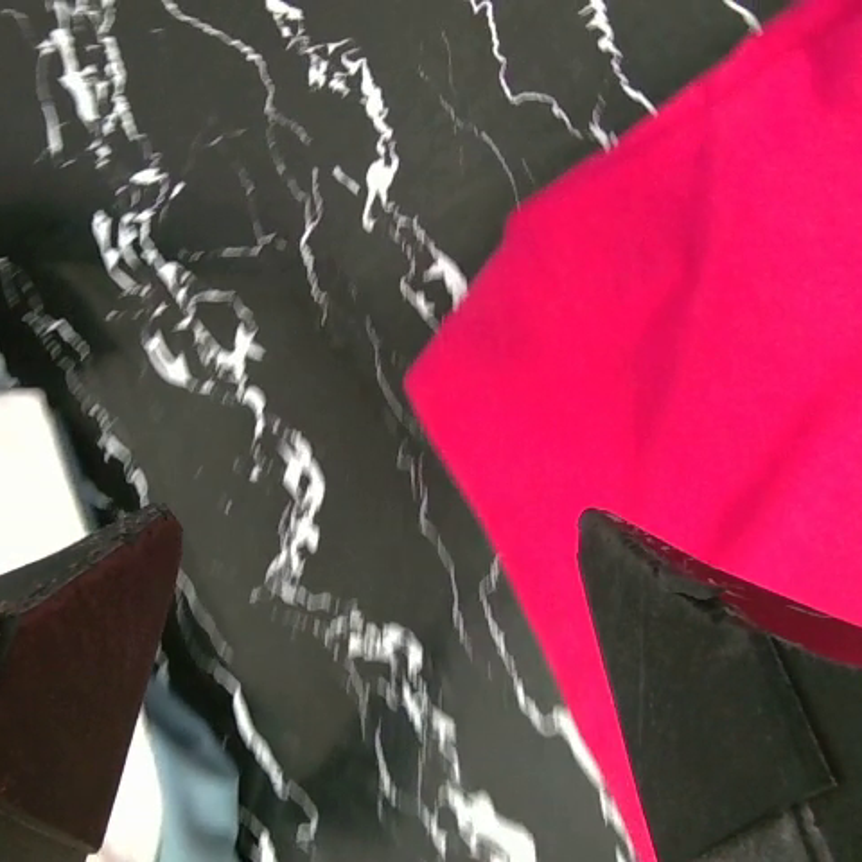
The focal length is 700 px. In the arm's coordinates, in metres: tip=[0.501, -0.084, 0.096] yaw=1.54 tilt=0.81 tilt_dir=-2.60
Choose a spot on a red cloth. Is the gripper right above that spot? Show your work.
Red cloth: pixel (701, 349)
Spot straight below the gripper: (504, 455)
Offset right in the image ≈ 0.052 m
Offset up in the image ≈ 0.036 m
Image right, in the arm's axes = (cos(yaw), sin(yaw)) = (cos(1.54), sin(1.54)) = (0.031, 1.000)
Image up, in the arm's axes = (-sin(yaw), cos(yaw)) = (-1.000, 0.031)
Move = offset right * image right + offset up * image up = 0.052 * (0.031, 1.000) + 0.036 * (-1.000, 0.031) = (-0.034, 0.053) m
New position = tip + move = (0.501, -0.084) + (-0.034, 0.053) = (0.467, -0.031) m
Length of the move = sqrt((-0.034)^2 + 0.053^2) = 0.063 m
Lined up (within 0.02 m)? 0.063 >= 0.02, so no
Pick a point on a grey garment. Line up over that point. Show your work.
Grey garment: pixel (194, 767)
Spot straight below the gripper: (504, 455)
Offset right in the image ≈ -0.128 m
Offset up in the image ≈ -0.154 m
Image right, in the arm's axes = (cos(yaw), sin(yaw)) = (cos(1.54), sin(1.54)) = (0.031, 1.000)
Image up, in the arm's axes = (-sin(yaw), cos(yaw)) = (-1.000, 0.031)
Move = offset right * image right + offset up * image up = -0.128 * (0.031, 1.000) + (-0.154) * (-1.000, 0.031) = (0.150, -0.133) m
New position = tip + move = (0.501, -0.084) + (0.150, -0.133) = (0.651, -0.217) m
Length of the move = sqrt(0.150^2 + (-0.133)^2) = 0.200 m
Already lined up (within 0.02 m)? 0.200 >= 0.02, so no
